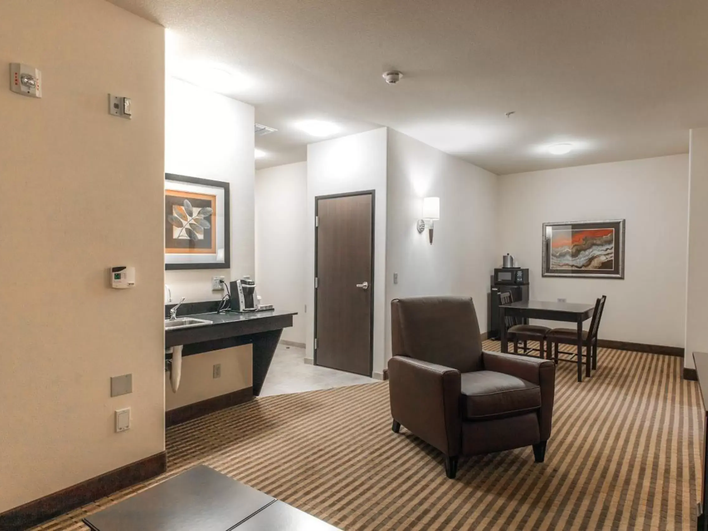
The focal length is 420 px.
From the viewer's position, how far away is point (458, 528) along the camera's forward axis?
1954 mm

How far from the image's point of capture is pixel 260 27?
2.52m

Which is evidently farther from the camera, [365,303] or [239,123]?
[365,303]

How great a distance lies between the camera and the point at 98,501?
2216 mm

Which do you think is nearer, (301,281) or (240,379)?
(240,379)

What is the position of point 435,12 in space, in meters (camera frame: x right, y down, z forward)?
(0.45, -1.40, 2.34)

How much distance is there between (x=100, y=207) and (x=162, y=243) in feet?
1.24

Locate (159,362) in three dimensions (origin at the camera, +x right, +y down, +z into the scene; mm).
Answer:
(-1146, 573, 2539)

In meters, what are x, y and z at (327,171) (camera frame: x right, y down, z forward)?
(-0.31, -1.09, 4.96)

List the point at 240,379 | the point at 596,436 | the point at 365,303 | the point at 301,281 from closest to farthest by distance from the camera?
the point at 596,436
the point at 240,379
the point at 365,303
the point at 301,281

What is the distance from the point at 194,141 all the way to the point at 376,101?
1563 mm

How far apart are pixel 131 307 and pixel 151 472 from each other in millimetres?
958

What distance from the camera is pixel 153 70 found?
2.49 meters

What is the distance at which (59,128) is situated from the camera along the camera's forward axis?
83.1 inches

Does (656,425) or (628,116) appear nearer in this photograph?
(656,425)

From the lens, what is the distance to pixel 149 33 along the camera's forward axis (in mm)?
2467

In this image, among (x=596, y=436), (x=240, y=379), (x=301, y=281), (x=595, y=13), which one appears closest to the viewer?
(x=595, y=13)

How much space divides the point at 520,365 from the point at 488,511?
95cm

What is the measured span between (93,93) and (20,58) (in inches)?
12.4

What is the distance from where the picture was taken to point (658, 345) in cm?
561

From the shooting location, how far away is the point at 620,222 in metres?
5.88

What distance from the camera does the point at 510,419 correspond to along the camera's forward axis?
97.1 inches

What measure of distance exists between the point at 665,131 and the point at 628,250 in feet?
6.25
